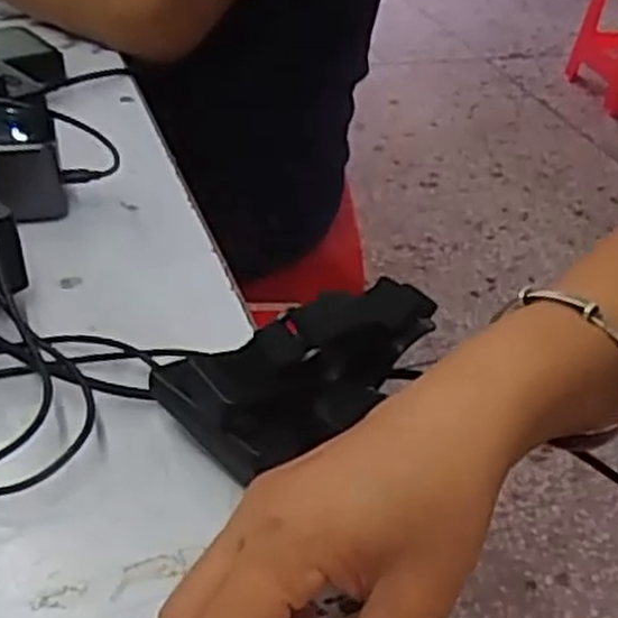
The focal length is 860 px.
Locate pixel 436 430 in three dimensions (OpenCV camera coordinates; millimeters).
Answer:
(43, 40, 277)

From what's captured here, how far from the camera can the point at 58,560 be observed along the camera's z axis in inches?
13.27

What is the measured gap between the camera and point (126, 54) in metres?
0.744

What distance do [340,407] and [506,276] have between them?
59.80 inches

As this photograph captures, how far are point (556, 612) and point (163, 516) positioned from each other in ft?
3.244

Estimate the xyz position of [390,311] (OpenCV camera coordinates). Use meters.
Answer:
(0.038, 0.001, 0.382)

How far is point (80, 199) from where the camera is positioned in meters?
0.549

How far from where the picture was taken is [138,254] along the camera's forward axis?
0.511 m

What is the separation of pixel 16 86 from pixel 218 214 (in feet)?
1.121

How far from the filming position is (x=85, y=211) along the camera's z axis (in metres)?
0.541

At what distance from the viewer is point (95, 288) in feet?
1.569

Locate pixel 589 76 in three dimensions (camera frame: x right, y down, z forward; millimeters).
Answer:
(893, -733, 2666)

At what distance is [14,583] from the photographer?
12.96 inches

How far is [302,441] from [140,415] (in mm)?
89

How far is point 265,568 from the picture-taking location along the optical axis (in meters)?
0.252

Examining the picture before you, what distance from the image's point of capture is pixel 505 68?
9.088ft
